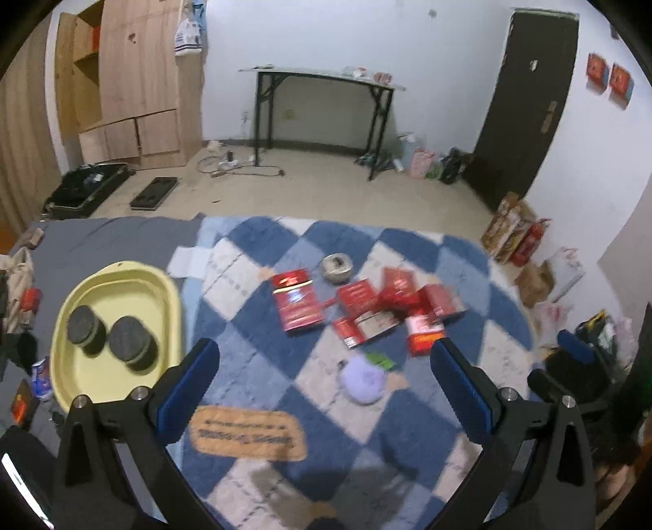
Question: Give me the range from the camera to pixel column 393, row 210.
Answer: about 1.56 m

Question: I need to know if the blue-and-white checked rug at column 261, row 245 is closer than 0.9 m to the camera. True or false?
Answer: true

Question: Distance from camera to pixel column 452, row 106: does it exceed 0.9 m? True or false?
Answer: true

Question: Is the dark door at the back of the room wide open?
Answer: No, the dark door appears to be closed.

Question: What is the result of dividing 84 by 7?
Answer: Twelve

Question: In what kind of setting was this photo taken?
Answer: An indoor room

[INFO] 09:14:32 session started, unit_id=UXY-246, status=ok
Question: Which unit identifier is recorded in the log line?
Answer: The recorded unit identifier is UXY-246.

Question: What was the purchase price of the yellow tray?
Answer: The photo cannot show that.

